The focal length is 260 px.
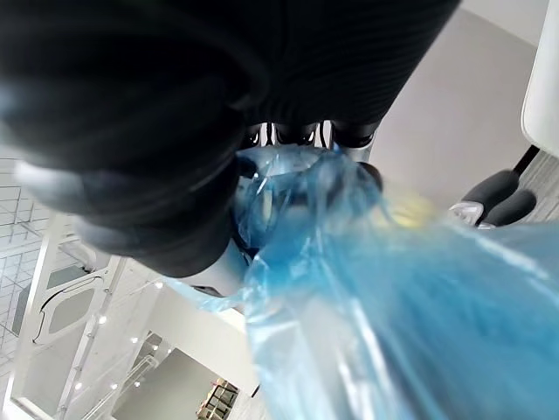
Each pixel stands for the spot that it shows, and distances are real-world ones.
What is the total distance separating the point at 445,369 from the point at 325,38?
0.355 ft

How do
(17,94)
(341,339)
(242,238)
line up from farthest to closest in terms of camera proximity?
(242,238), (341,339), (17,94)

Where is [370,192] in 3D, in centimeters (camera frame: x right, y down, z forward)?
(3.8, -1.0, 10.0)

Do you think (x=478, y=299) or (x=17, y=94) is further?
(x=478, y=299)

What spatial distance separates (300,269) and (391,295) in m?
0.048

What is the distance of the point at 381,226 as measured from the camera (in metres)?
0.090

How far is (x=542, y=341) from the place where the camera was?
94 millimetres

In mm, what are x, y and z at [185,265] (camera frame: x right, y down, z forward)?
(-22, 11, 66)

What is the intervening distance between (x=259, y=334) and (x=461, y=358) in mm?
76

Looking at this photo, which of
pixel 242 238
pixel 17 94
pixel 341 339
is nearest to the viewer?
pixel 17 94

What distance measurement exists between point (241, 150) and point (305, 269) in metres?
0.052

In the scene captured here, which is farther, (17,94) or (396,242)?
(396,242)

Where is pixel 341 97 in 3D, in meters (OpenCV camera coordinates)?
(0.018, -0.033, 0.070)

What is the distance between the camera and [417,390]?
0.286 feet

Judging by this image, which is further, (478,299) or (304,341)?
(478,299)

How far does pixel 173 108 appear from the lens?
44 mm

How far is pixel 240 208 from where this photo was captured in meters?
0.090

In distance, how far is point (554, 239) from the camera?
0.286ft

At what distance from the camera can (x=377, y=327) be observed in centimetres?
9.8

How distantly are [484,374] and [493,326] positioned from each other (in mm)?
19

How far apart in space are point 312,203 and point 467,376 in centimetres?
8.0

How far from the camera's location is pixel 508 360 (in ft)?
0.297

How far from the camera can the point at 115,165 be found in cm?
4.5
